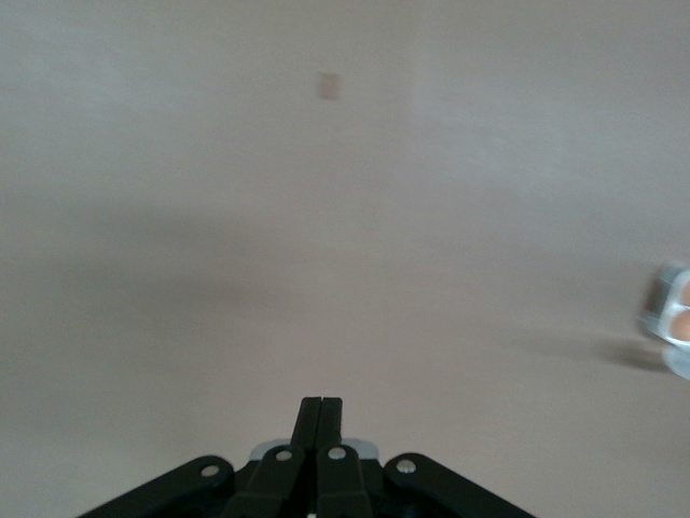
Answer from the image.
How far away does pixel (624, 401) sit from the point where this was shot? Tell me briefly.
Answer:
58.9cm, roughly.
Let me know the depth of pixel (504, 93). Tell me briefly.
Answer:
50.1cm or so.
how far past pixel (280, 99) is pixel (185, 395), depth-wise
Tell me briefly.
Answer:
Roughly 8.2cm.
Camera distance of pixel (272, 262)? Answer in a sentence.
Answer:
Its depth is about 54.5cm.
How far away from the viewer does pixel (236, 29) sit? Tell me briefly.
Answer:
About 48.6cm from the camera.
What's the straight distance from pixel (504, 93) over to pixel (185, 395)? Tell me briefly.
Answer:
Close to 57.7cm.
